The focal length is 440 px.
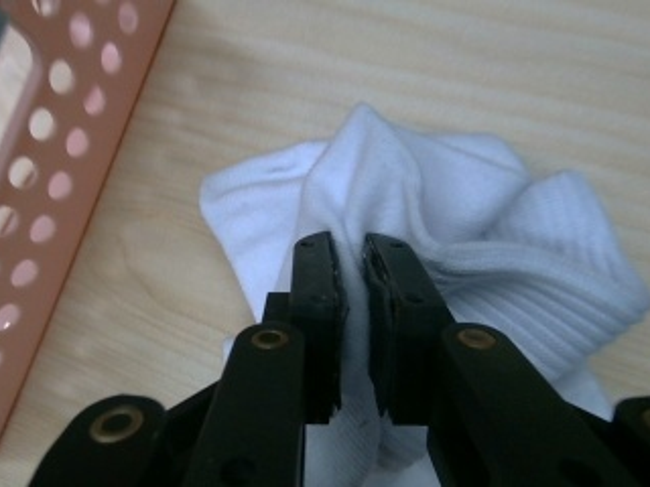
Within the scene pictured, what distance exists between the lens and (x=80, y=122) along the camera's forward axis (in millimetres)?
137

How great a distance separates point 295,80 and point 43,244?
10.1 centimetres

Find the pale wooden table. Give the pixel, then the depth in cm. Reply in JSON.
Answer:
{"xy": [539, 70], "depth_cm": 14.6}

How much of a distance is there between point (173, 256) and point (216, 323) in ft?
0.093

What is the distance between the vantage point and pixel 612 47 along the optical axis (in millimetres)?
144

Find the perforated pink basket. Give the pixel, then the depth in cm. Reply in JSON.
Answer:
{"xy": [33, 183], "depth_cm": 12.6}

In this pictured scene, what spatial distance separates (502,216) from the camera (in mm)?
121

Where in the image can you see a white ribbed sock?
[490, 244]

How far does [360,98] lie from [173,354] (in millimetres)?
109

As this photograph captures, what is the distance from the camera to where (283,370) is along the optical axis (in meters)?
0.063

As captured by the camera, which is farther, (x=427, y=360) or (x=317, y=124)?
(x=317, y=124)

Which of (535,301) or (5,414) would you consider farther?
(5,414)

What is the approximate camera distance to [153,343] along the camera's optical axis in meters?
0.152

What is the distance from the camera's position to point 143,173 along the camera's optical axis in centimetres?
15.9

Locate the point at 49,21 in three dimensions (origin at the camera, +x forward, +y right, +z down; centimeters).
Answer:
(11.3, -7.3, -5.9)

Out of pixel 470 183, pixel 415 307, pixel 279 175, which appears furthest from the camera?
pixel 279 175

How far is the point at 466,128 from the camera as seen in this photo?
0.482 feet

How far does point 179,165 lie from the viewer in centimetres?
15.8

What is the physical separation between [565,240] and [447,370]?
6.1 centimetres

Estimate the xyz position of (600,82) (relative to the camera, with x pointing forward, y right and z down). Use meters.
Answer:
(0.143, 0.088, -0.052)
